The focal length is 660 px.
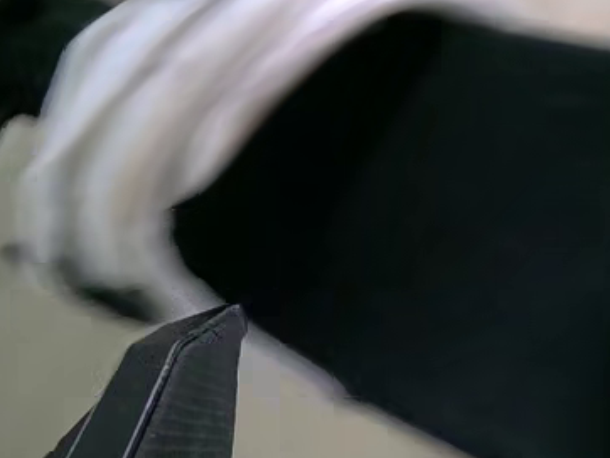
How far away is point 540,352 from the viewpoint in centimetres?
10.3

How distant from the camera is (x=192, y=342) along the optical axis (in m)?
0.084

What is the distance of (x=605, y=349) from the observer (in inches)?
3.76

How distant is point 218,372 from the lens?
9.2cm

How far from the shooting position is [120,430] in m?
0.068

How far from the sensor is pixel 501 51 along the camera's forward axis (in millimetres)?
140
